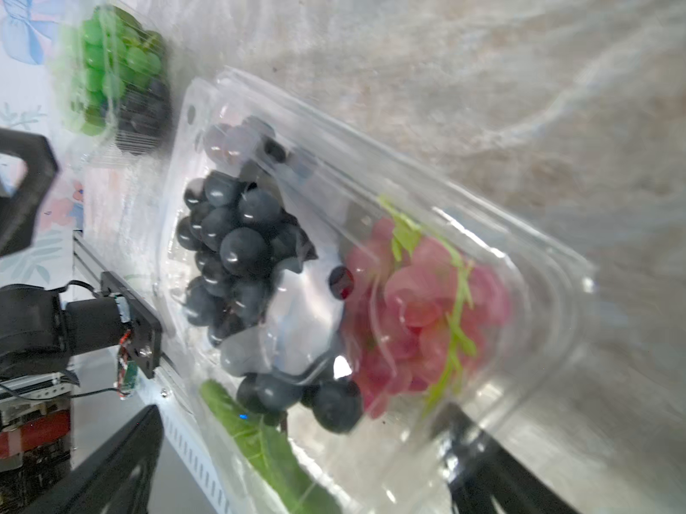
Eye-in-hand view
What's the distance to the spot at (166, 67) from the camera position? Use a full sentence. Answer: The estimated depth of the spot at (166, 67) from the camera is 32 cm.
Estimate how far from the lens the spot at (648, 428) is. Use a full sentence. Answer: Looking through the camera, the spot at (648, 428) is about 13 cm away.
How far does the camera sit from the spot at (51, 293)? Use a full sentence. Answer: Seen from the camera, the spot at (51, 293) lies at a depth of 30 cm.
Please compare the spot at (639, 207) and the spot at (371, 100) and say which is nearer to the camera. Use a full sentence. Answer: Measured from the camera, the closer of the spot at (639, 207) and the spot at (371, 100) is the spot at (639, 207).
